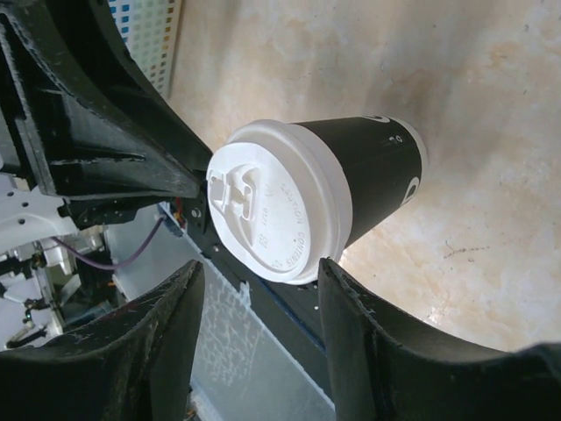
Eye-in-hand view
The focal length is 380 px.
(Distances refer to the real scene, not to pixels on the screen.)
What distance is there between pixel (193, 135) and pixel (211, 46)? Around 19.6 centimetres.
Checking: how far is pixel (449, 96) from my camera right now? I'd say 22.6 centimetres.
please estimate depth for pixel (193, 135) It's roughly 23.3 centimetres from the lens.
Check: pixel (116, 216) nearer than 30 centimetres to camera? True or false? False
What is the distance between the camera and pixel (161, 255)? 67.9 centimetres or so.
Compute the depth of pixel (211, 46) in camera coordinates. It's 38.5 centimetres away.
